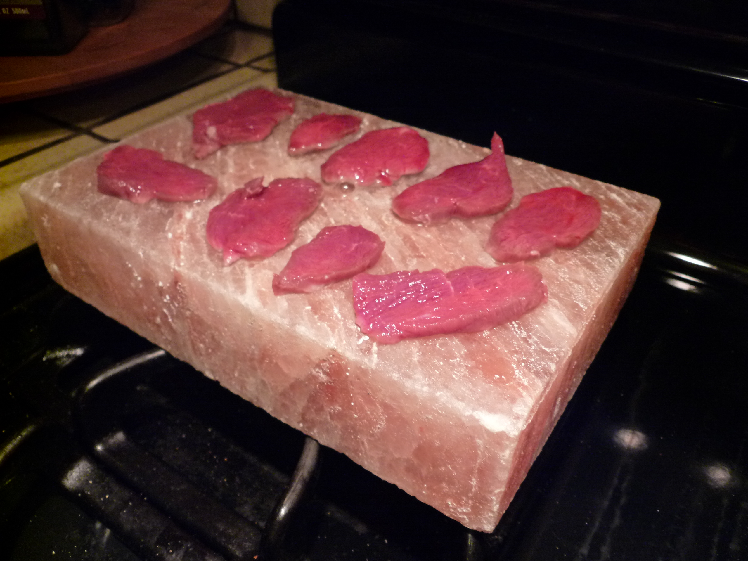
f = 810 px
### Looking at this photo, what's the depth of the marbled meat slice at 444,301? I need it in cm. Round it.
36

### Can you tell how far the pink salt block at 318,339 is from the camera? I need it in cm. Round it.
36

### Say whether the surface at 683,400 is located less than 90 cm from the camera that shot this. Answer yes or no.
yes

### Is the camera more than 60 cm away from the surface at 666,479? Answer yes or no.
no

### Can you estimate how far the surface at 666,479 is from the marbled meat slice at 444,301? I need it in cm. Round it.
15

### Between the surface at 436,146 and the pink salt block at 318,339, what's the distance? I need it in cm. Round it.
17

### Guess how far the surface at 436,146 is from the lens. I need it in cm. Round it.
47

